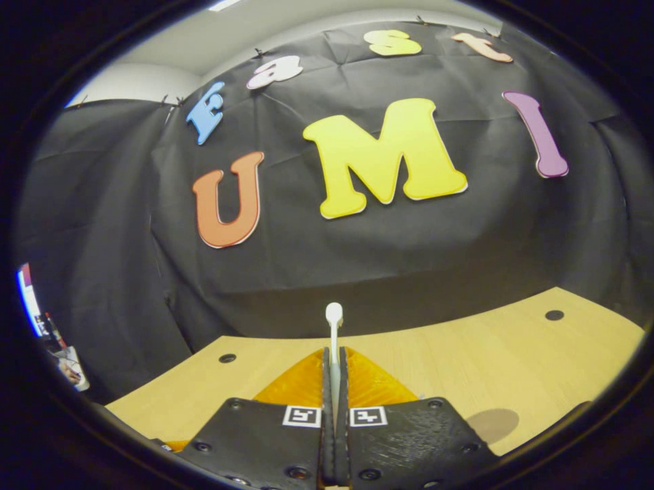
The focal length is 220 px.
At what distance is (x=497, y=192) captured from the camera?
0.388 metres

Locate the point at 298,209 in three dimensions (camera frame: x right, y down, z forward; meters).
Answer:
(-0.079, -0.107, 0.575)

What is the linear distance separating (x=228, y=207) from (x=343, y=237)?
390 mm

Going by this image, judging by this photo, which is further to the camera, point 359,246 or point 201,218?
point 201,218

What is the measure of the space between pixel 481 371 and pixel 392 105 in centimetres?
72.7

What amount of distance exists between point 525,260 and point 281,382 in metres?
0.622

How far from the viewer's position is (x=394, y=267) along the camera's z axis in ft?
1.643

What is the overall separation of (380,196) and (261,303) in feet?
1.577

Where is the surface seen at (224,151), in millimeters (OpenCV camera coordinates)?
(-370, -379, 646)

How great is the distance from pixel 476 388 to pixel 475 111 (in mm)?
719

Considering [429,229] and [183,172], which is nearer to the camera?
[429,229]

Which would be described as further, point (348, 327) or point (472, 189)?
point (348, 327)

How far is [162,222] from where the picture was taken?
2.268ft

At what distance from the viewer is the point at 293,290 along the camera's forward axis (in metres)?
0.579

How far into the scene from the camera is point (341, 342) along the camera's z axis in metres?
0.529

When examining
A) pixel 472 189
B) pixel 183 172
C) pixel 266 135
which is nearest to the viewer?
pixel 472 189

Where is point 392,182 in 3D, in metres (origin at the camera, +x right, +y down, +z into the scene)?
(0.156, -0.173, 0.486)

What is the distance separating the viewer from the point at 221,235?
0.646 meters

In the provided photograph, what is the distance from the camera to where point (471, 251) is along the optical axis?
43.7cm

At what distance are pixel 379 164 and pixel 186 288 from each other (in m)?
0.824

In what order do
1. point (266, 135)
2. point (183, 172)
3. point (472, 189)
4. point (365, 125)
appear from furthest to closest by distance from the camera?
point (183, 172)
point (266, 135)
point (365, 125)
point (472, 189)

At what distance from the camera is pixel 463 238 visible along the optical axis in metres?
0.437

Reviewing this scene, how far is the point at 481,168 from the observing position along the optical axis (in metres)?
0.396
